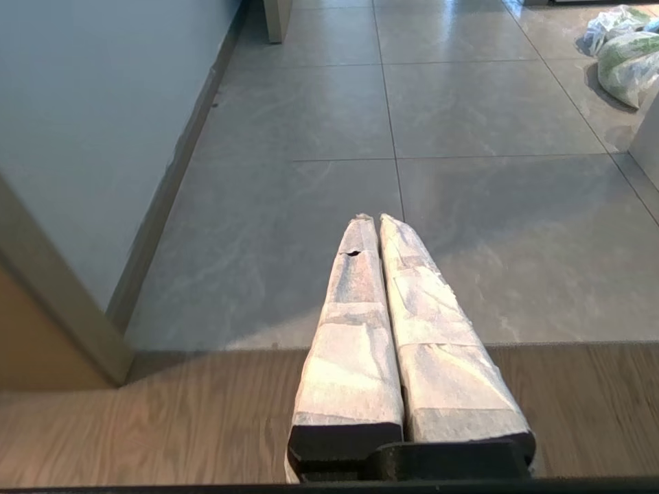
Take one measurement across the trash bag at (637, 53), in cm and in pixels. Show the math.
Actual size ≈ 24.4 cm
Opposite edges: (612, 94), (651, 32)
Apparent size = √((651 - 612)² + (94 - 32)²) = 73 px
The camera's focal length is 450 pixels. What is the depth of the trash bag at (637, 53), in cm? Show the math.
Depth = focal length · actual size / apparent size = 450 · 24.4 / 73 = 150.4 cm
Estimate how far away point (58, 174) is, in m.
0.733
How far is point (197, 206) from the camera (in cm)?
116.9
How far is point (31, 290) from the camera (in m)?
0.616
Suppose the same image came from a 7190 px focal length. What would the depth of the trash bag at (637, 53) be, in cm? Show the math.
Depth = focal length · actual size / apparent size = 7190 · 24.4 / 73 = 2403.2 cm
